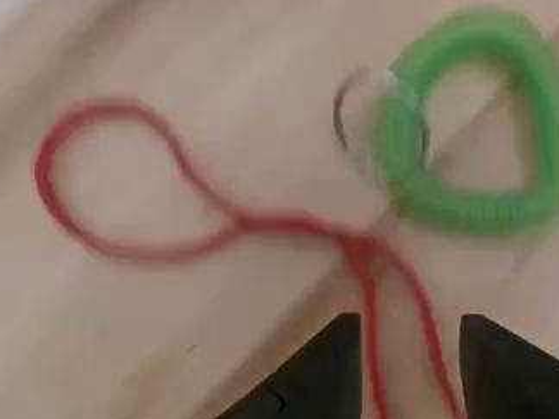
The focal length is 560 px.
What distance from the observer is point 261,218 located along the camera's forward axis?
0.129 m

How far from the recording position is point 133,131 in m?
0.134

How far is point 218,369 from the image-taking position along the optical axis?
0.126 m

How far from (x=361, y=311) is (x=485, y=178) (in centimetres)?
4.2

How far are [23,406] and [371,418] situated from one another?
0.076 m

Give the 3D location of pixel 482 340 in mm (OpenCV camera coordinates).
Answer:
(32, 21, 85)

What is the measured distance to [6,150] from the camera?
0.444 ft

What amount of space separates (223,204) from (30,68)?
0.175 ft

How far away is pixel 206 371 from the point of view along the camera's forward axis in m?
0.126

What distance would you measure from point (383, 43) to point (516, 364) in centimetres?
8.5

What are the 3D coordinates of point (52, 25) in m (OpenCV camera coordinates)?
(-0.051, -0.042, 0.138)

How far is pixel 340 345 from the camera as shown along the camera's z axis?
8.6cm

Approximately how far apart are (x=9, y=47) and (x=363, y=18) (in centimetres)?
8.1

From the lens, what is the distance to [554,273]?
0.122 m

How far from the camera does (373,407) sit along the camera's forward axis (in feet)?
0.400

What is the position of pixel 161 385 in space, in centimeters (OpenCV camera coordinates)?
(-2.6, 3.9, 12.6)

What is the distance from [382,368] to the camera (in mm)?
123

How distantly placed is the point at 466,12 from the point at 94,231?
3.96 inches
